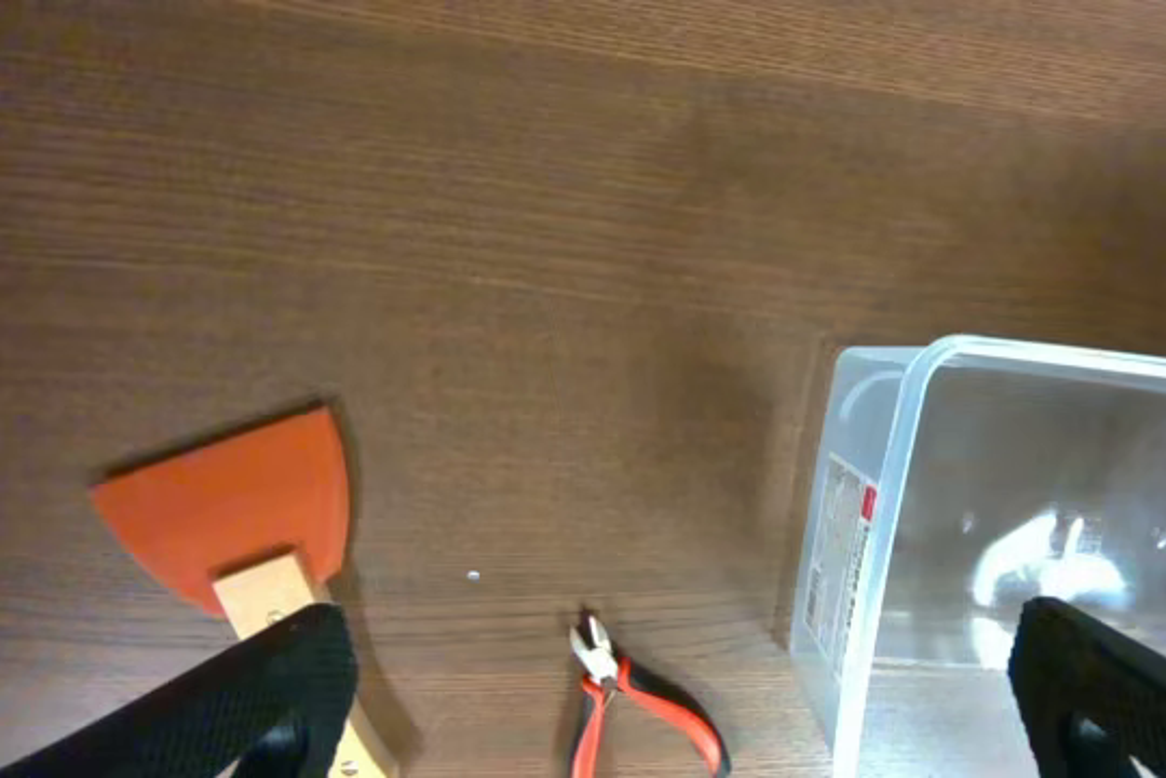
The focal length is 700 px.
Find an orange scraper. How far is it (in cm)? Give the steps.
Pixel: (227, 517)
Opposite edges: (147, 568), (349, 498)
Size in pixels = √((349 - 147)² + (568 - 498)²) = 214 px
Real size ≈ 8.7 cm
Depth = focal length · real size / size in pixels = 700 · 8.7 / 214 = 28.5 cm
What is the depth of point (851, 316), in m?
0.334
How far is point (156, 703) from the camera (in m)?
0.066
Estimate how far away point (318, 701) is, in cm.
8.7
